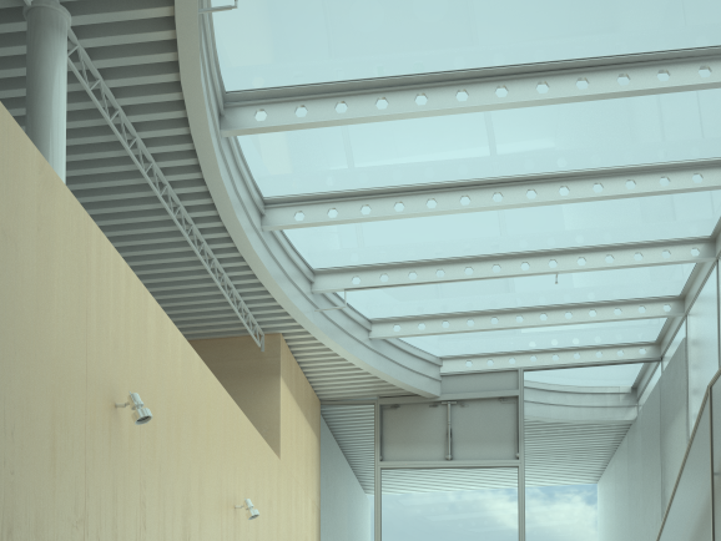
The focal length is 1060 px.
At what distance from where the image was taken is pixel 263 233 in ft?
34.7

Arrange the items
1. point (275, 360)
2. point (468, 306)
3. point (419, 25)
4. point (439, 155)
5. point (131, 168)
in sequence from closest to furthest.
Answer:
point (419, 25) → point (131, 168) → point (439, 155) → point (275, 360) → point (468, 306)

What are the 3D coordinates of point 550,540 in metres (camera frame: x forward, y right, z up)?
(14.08, 2.56, -3.46)

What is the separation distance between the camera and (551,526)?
557 inches

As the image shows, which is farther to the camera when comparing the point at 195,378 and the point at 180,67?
the point at 195,378

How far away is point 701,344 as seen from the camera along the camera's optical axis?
1230cm

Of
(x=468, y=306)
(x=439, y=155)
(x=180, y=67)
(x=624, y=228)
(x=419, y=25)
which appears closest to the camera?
(x=180, y=67)

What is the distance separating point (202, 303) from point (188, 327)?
0.85 m

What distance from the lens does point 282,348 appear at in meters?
12.5

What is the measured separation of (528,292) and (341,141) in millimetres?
4157

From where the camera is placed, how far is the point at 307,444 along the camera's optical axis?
45.3ft

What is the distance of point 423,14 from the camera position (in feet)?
26.7

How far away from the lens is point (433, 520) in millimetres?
14366

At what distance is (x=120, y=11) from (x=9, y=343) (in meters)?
2.52

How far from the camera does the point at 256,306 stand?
11.6 meters

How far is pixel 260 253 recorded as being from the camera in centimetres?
1037

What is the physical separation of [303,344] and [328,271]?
1.20m

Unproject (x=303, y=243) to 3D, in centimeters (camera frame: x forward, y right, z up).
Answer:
(1147, -56, 23)

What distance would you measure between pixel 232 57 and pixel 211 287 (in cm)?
316

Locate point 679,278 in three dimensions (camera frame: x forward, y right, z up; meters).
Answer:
(12.84, 3.69, -0.05)

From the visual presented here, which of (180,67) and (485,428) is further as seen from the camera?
(485,428)

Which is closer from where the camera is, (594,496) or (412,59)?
(412,59)

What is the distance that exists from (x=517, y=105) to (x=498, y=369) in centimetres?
677
